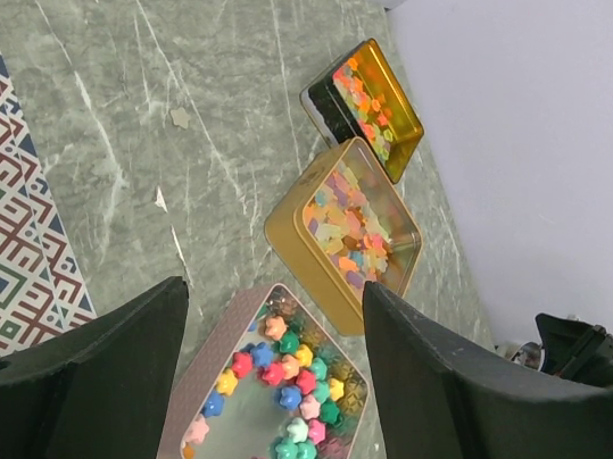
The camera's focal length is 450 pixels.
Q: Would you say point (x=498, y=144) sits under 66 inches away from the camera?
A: Yes.
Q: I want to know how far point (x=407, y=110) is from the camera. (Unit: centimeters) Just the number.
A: 71.3
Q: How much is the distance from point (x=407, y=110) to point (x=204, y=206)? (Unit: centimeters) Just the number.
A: 41.9
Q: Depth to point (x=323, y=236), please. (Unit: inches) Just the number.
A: 20.9
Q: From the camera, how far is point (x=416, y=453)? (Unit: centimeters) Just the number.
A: 8.8
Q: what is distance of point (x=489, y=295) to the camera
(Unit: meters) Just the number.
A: 0.901
